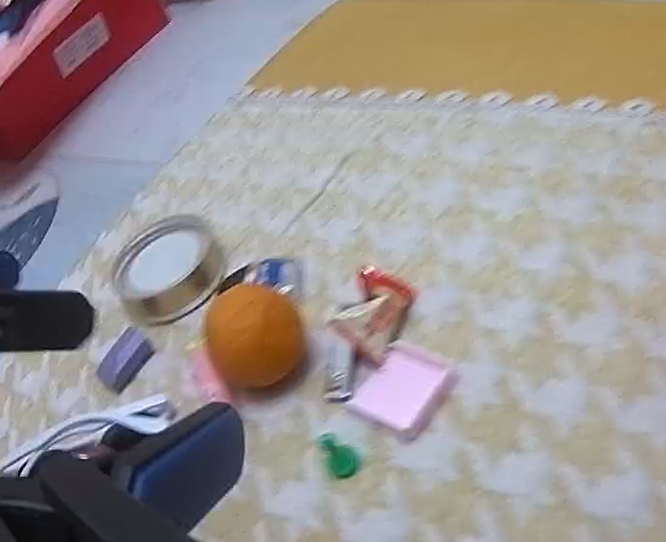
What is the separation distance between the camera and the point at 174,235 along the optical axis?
0.474 meters

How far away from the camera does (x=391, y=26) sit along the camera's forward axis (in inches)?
25.18

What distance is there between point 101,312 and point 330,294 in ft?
0.565

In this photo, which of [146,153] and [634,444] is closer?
[634,444]

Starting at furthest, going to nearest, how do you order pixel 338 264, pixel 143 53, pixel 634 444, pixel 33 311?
pixel 143 53, pixel 338 264, pixel 634 444, pixel 33 311

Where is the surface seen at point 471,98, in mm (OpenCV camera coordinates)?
(101, -128, 512)

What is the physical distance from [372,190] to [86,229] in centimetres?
25.4

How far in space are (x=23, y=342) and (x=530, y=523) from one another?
0.683ft

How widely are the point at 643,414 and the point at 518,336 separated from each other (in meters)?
0.079

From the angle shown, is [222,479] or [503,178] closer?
[222,479]

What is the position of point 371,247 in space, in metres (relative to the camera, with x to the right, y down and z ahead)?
(0.023, -0.014, 0.433)

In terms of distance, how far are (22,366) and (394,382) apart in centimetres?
27.5

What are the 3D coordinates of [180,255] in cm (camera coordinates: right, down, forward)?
(-9.9, -0.9, 45.6)

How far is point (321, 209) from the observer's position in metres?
0.476

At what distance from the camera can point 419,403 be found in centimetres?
33.4

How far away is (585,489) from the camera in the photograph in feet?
0.918

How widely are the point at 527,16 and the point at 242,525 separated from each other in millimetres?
473

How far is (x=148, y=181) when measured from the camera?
591mm

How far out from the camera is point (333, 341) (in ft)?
1.275

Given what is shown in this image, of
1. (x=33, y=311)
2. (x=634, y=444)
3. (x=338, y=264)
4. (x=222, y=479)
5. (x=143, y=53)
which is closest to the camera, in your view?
(x=222, y=479)

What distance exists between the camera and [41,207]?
628mm

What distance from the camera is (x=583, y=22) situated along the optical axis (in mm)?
542
